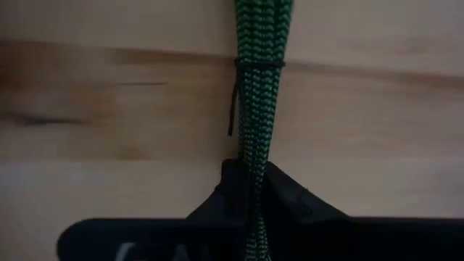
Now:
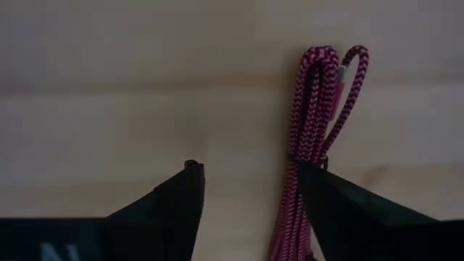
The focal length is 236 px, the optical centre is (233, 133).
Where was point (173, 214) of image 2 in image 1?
on the gripper
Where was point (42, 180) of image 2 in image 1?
out of view
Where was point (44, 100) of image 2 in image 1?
out of view
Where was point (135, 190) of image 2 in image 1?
out of view
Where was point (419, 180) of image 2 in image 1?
out of view
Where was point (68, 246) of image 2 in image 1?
on the gripper
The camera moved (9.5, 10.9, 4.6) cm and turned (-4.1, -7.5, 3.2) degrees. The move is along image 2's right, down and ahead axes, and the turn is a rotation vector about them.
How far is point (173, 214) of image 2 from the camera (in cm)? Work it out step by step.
Same point in image 1: it moves with the camera, so can't triangulate
Estimated depth: about 6.4 cm
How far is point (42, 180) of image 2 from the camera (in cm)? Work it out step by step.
Same point in image 1: out of view, so can't triangulate
Estimated depth: about 12.8 cm
